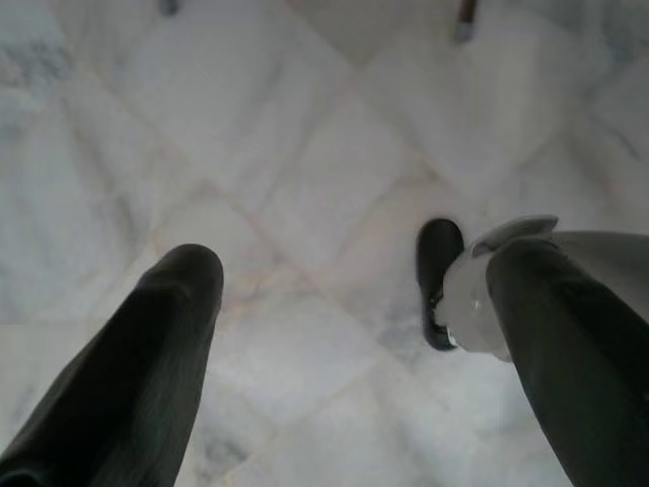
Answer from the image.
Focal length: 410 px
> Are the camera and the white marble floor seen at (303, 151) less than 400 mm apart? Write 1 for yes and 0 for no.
0
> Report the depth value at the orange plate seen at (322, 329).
I can't find the orange plate in this picture.
